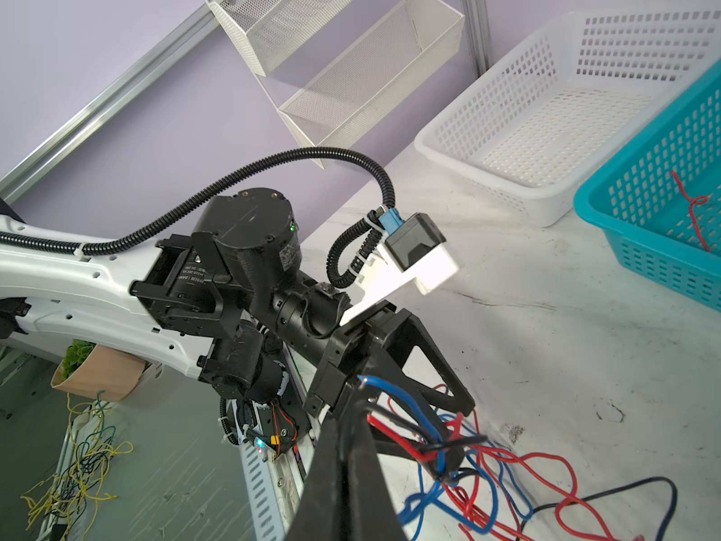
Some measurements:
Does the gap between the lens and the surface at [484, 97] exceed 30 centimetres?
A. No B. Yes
B. Yes
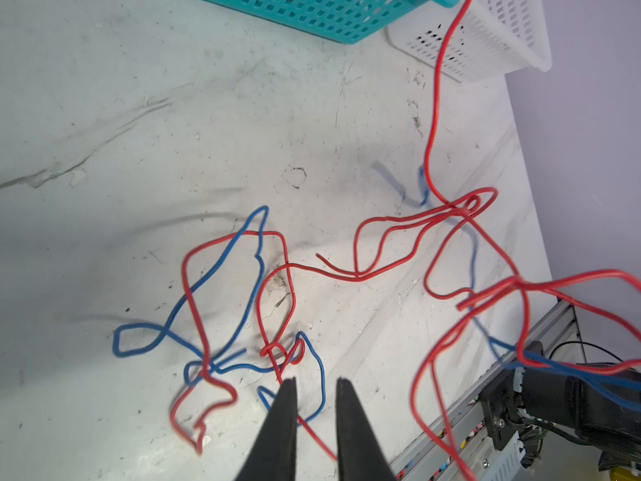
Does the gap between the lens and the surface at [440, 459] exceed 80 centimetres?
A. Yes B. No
B. No
